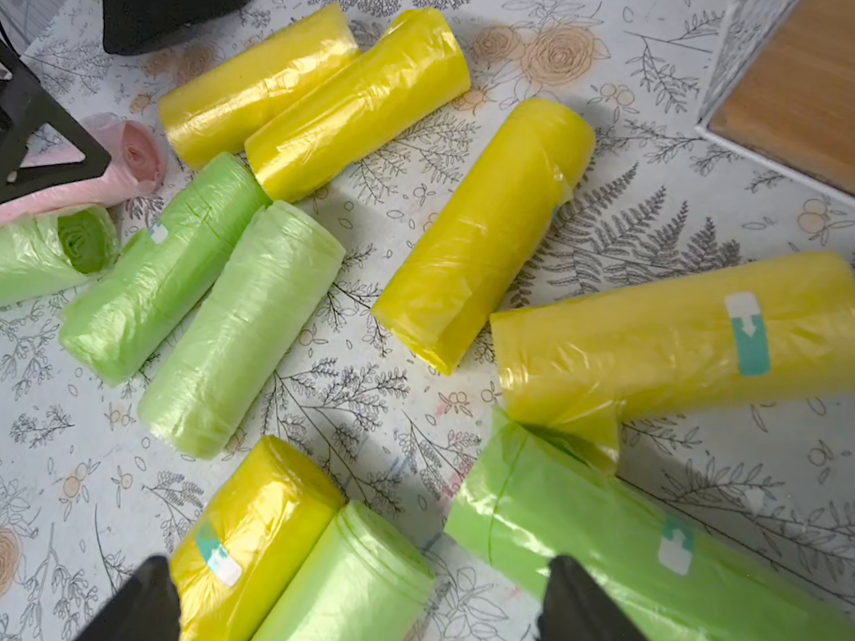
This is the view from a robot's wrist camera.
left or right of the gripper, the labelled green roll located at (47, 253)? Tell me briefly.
Looks like left.
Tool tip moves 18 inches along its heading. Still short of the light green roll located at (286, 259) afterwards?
Nope
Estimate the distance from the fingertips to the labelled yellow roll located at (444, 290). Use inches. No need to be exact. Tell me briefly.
About 7 inches.
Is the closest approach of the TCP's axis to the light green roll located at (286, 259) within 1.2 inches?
Nope
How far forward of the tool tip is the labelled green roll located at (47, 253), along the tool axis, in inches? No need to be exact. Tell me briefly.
Approx. 10 inches.
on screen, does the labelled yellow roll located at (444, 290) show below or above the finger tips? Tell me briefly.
In the picture, the labelled yellow roll located at (444, 290) is above the finger tips.
